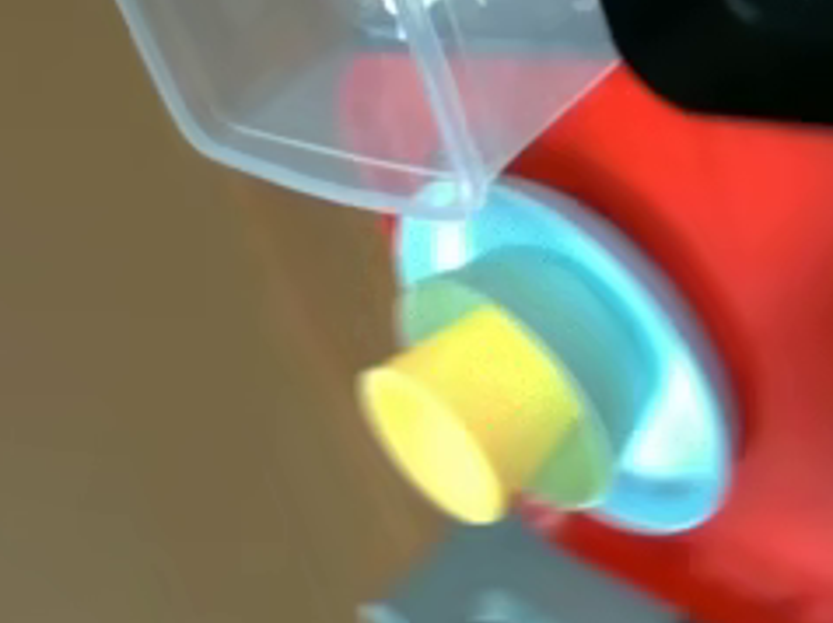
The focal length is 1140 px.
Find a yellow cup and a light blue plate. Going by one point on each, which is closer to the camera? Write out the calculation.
Yellow cup: at (474, 407), depth ≈ 43.7 cm
Light blue plate: at (670, 484), depth ≈ 49.0 cm
Depths: 43.7 < 49.0
Closer: yellow cup
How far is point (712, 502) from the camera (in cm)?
45.3
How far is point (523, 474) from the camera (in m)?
0.451
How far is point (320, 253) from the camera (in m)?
0.682
